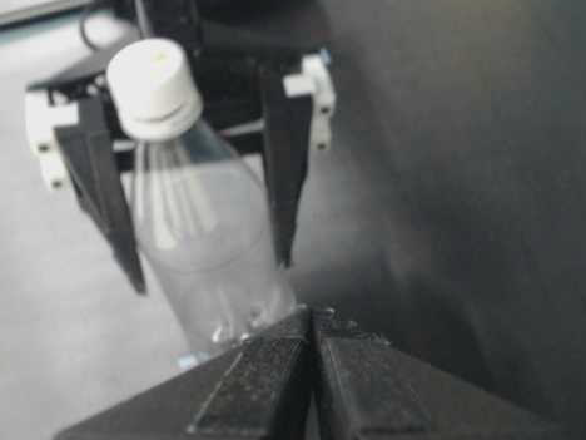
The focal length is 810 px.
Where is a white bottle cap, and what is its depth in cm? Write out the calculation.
Pixel: (150, 80)
Edge pixels: (139, 42), (169, 137)
Span in pixels = sqrt((169 - 139)^2 + (137 - 42)^2) = 100 px
Real span: about 4.2 cm
Distance from the camera = focal length * real span / span in pixels = 810 * 4.2 / 100 = 34.0 cm
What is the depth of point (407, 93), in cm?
60.6
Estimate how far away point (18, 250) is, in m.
0.579
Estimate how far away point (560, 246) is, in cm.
49.2
